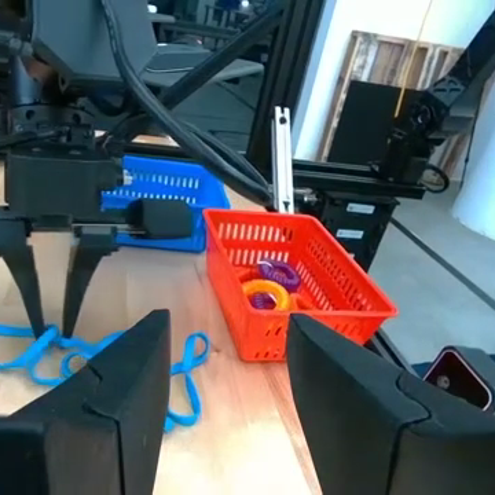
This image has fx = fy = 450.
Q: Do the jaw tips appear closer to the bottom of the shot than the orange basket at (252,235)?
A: yes
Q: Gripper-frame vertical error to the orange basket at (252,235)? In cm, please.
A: 7.5 centimeters down
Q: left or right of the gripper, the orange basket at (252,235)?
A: right
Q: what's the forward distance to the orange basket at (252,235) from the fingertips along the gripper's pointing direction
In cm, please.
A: 30.7 centimeters
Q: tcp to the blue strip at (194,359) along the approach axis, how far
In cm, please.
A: 17.5 centimeters
